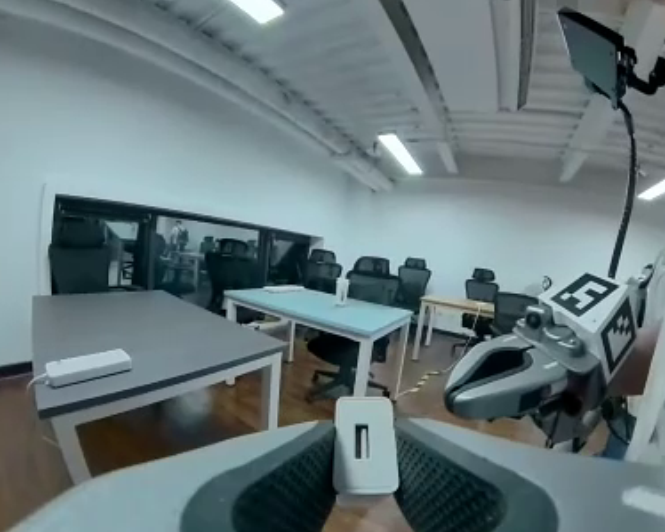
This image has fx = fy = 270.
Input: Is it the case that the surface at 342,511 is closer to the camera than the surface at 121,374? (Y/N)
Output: N.
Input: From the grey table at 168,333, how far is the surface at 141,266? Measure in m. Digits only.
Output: 1.78
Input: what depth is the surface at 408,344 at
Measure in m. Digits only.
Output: 3.15
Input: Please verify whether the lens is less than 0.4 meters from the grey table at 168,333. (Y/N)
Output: N.
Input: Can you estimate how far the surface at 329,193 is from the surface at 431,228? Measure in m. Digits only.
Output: 1.61
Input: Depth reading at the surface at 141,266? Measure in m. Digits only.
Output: 2.22
